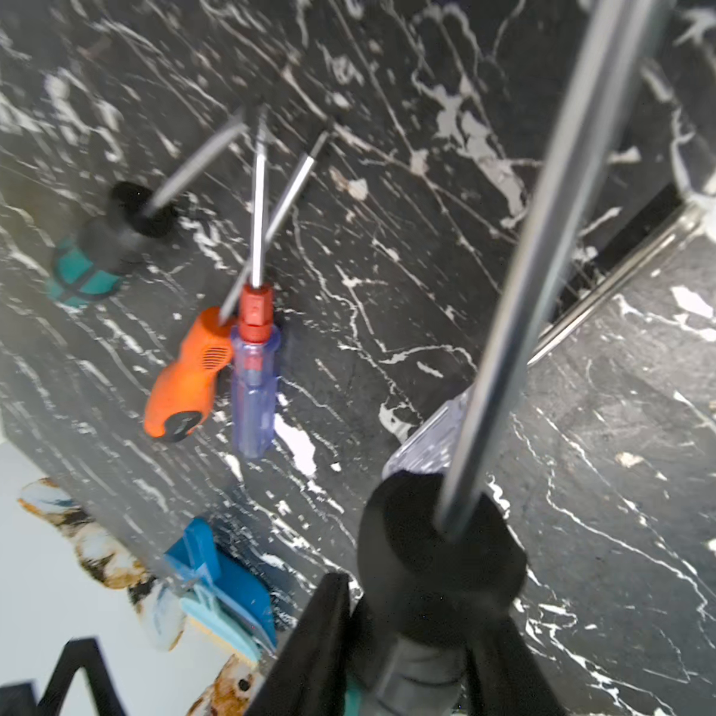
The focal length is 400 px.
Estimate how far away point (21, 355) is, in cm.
35.2
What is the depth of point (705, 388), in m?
0.12
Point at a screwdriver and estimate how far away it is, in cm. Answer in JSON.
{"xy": [258, 336], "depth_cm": 16.7}
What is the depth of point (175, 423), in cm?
22.1
